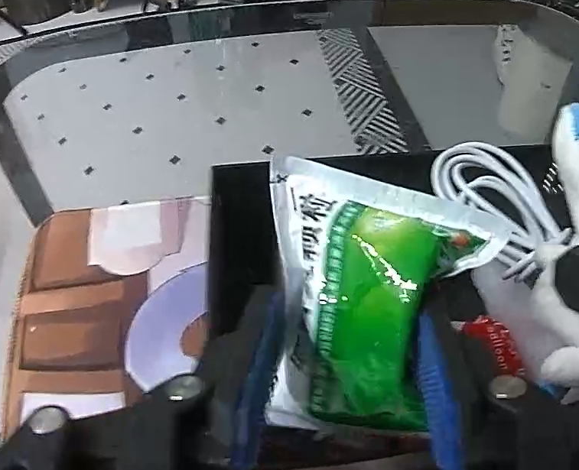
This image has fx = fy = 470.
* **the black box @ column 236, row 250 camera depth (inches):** 7.4
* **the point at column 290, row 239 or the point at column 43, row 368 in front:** point at column 290, row 239
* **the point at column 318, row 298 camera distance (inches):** 4.7
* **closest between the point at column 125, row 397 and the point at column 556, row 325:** point at column 556, row 325
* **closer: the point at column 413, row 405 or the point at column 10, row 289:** point at column 413, row 405
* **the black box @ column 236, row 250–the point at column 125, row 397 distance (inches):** 3.5
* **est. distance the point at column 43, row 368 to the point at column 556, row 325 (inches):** 8.7
